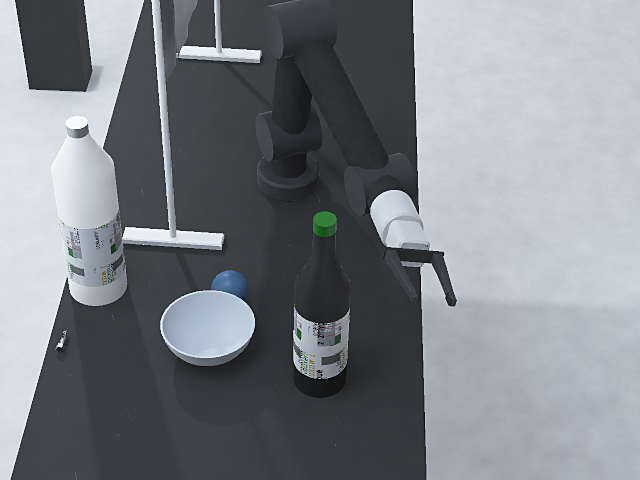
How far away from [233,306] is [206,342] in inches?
2.61

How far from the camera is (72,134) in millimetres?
1706

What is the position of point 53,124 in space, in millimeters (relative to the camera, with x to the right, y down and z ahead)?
(-756, -328, 3531)

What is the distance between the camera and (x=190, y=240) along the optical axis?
1.982 m

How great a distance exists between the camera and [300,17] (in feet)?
5.985

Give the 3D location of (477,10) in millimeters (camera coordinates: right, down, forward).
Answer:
(511, -745, 4040)

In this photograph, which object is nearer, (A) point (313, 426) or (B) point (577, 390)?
(A) point (313, 426)

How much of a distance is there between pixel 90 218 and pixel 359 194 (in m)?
0.405

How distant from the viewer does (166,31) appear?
1865 mm

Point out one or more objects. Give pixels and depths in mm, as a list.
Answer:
- bowl (207, 327): 1849 mm
- ball (231, 284): 1851 mm

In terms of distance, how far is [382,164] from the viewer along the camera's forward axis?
1883 mm

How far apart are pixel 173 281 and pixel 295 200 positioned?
10.61 inches

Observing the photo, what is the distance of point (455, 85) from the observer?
372.0 cm

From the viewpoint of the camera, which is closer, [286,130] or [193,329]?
[193,329]

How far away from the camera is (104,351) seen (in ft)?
5.956

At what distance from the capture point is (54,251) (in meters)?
3.136

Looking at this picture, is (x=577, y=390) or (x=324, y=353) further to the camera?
(x=577, y=390)

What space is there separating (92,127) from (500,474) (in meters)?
1.579
